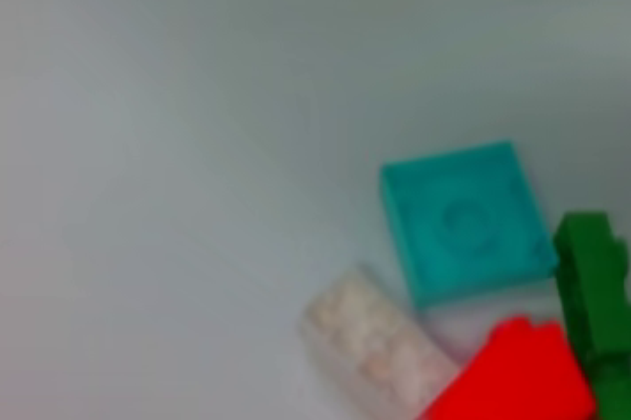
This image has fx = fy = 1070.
To grasp the teal block seen at (467, 218), the gripper must open about 0.033 meters.
